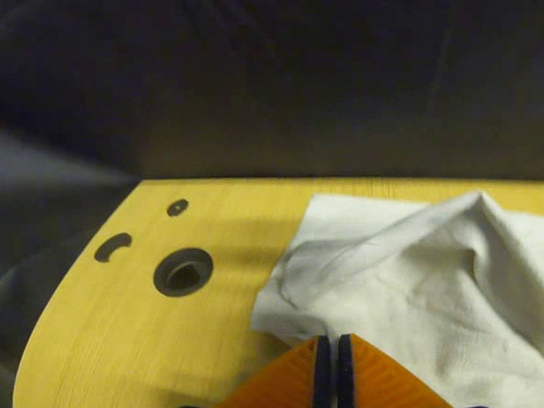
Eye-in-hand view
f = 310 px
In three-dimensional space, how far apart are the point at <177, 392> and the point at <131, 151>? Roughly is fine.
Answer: 24 centimeters
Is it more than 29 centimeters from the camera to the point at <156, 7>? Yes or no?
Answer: no
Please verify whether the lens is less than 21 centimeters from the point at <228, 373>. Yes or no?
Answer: yes
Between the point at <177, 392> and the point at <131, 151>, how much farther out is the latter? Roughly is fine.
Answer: 12 centimeters
